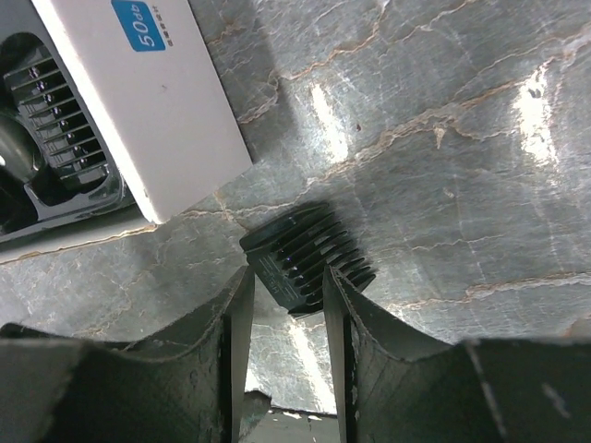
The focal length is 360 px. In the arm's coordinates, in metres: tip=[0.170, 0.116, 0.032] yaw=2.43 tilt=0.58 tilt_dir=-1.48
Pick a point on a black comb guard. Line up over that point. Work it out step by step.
Black comb guard: at (290, 251)
Going straight down, the gripper lands at: (292, 268)
Gap right in the picture ≈ -0.002 m
Gap up in the picture ≈ 0.007 m
Picture right, in the arm's axes = (cos(yaw), sin(yaw)) = (cos(2.43), sin(2.43)) = (-0.757, 0.653)
Picture up, in the arm's axes = (-sin(yaw), cos(yaw)) = (-0.653, -0.757)
Move = gap right × picture right + gap up × picture up = -0.002 × (-0.757, 0.653) + 0.007 × (-0.653, -0.757) = (-0.003, -0.007) m
Goal = tip + move = (0.170, 0.116) + (-0.003, -0.007) = (0.167, 0.109) m
Length of the move = √((-0.003)² + (-0.007)²) = 0.008 m
Lined up before the move (within 0.02 m)? 0.008 < 0.02, so yes
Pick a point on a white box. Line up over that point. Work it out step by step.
White box: at (154, 97)
Going straight down, the gripper lands at: (292, 268)
Gap right in the picture ≈ -0.037 m
Gap up in the picture ≈ 0.070 m
Picture right, in the arm's axes = (cos(yaw), sin(yaw)) = (cos(2.43), sin(2.43)) = (-0.757, 0.653)
Picture up, in the arm's axes = (-sin(yaw), cos(yaw)) = (-0.653, -0.757)
Move = gap right × picture right + gap up × picture up = -0.037 × (-0.757, 0.653) + 0.070 × (-0.653, -0.757) = (-0.018, -0.077) m
Goal = tip + move = (0.170, 0.116) + (-0.018, -0.077) = (0.152, 0.039) m
Length of the move = √((-0.018)² + (-0.077)²) = 0.079 m
Lined up before the move (within 0.02 m)? 0.079 ≥ 0.02, so no
